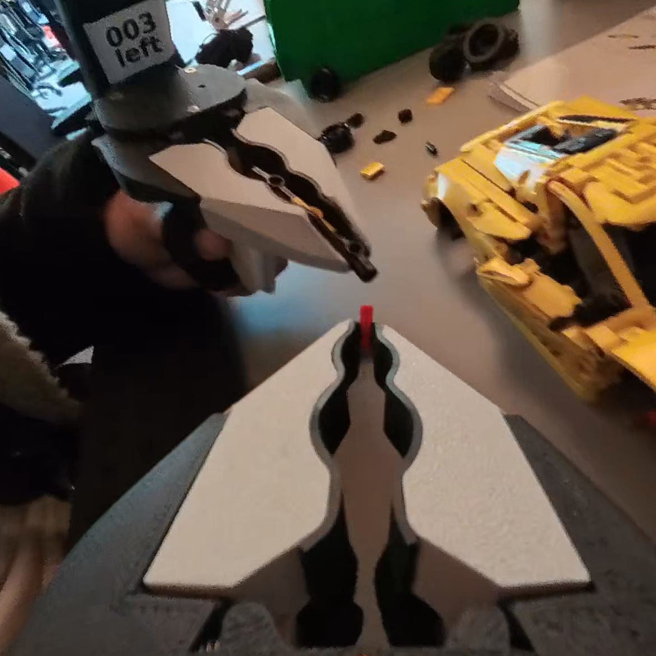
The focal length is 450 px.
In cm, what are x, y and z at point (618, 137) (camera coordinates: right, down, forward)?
(13.5, -8.5, 20.6)

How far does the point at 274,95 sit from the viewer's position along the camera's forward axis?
0.808ft

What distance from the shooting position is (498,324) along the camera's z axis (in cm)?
24.0

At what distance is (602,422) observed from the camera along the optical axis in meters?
0.181

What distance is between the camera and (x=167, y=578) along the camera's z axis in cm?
6.4

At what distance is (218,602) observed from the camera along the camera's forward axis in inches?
2.38

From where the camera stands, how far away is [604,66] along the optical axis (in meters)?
0.377

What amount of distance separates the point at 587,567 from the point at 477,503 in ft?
0.060

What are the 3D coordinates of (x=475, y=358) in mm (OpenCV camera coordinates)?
(79, 18, 230)

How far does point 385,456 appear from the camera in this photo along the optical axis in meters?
0.210

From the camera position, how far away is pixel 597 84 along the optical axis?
0.361 m

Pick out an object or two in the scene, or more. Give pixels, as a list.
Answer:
- small red pin (365, 323)
